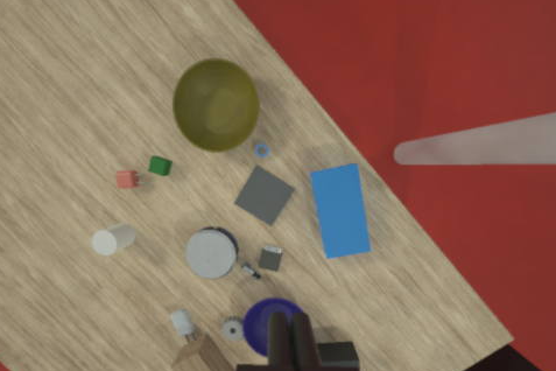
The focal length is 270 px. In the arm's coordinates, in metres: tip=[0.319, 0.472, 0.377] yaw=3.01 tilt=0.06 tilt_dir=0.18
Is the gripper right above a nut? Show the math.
Nut: pixel (259, 154)
Where the gripper would land: (288, 217)
Gap right in the picture ≈ -0.049 m
Gap up in the picture ≈ 0.101 m
Picture right, in the arm's axes = (cos(yaw), sin(yaw)) = (cos(3.01), sin(3.01)) = (-0.991, 0.131)
Picture up, in the arm's axes = (-sin(yaw), cos(yaw)) = (-0.131, -0.991)
Move = gap right · picture right + gap up · picture up = -0.049 · (-0.991, 0.131) + 0.101 · (-0.131, -0.991) = (0.035, -0.107) m
New position = tip + move = (0.319, 0.472) + (0.035, -0.107) = (0.354, 0.365) m
Length of the move = √(0.035² + (-0.107)²) = 0.113 m
Lined up (within 0.02 m)? 0.113 ≥ 0.02, so no
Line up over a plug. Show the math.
Plug: pixel (271, 258)
Where the gripper would land: (288, 217)
Gap right in the picture ≈ -0.027 m
Gap up in the picture ≈ -0.068 m
Picture right, in the arm's axes = (cos(yaw), sin(yaw)) = (cos(3.01), sin(3.01)) = (-0.991, 0.131)
Picture up, in the arm's axes = (-sin(yaw), cos(yaw)) = (-0.131, -0.991)
Move = gap right · picture right + gap up · picture up = -0.027 · (-0.991, 0.131) + (-0.068) · (-0.131, -0.991) = (0.036, 0.064) m
New position = tip + move = (0.319, 0.472) + (0.036, 0.064) = (0.355, 0.536) m
Length of the move = √(0.036² + 0.064²) = 0.073 m
Already lined up (within 0.02 m)? 0.073 ≥ 0.02, so no
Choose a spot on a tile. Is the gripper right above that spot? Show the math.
Tile: pixel (264, 195)
Where the gripper would land: (288, 217)
Gap right in the picture ≈ -0.041 m
Gap up in the picture ≈ 0.037 m
Picture right, in the arm's axes = (cos(yaw), sin(yaw)) = (cos(3.01), sin(3.01)) = (-0.991, 0.131)
Picture up, in the arm's axes = (-sin(yaw), cos(yaw)) = (-0.131, -0.991)
Move = gap right · picture right + gap up · picture up = -0.041 · (-0.991, 0.131) + 0.037 · (-0.131, -0.991) = (0.036, -0.042) m
New position = tip + move = (0.319, 0.472) + (0.036, -0.042) = (0.355, 0.430) m
Length of the move = √(0.036² + (-0.042)²) = 0.055 m
Lined up (within 0.02 m)? 0.055 ≥ 0.02, so no
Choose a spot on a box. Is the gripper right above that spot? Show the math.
Box: pixel (340, 210)
Where the gripper would land: (288, 217)
Gap right in the picture ≈ 0.077 m
Gap up in the picture ≈ 0.020 m
Picture right, in the arm's axes = (cos(yaw), sin(yaw)) = (cos(3.01), sin(3.01)) = (-0.991, 0.131)
Picture up, in the arm's axes = (-sin(yaw), cos(yaw)) = (-0.131, -0.991)
Move = gap right · picture right + gap up · picture up = 0.077 · (-0.991, 0.131) + 0.020 · (-0.131, -0.991) = (-0.079, -0.010) m
New position = tip + move = (0.319, 0.472) + (-0.079, -0.010) = (0.240, 0.462) m
Length of the move = √((-0.079)² + (-0.010)²) = 0.080 m
Lined up (within 0.02 m)? 0.080 ≥ 0.02, so no
